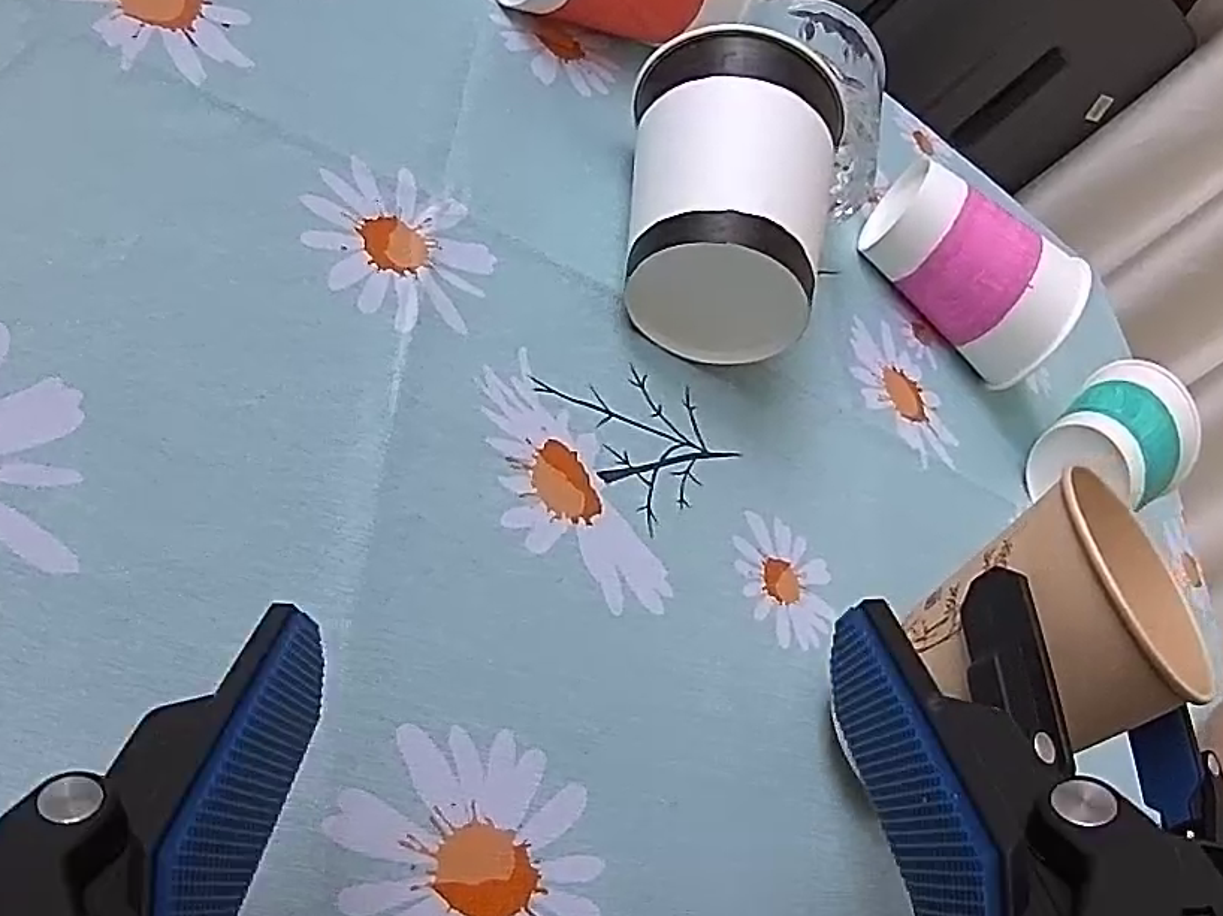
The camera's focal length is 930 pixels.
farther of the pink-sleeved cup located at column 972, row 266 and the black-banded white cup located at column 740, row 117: the pink-sleeved cup
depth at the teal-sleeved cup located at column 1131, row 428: 364 mm
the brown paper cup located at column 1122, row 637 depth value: 170 mm
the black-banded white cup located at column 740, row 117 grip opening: 60 mm
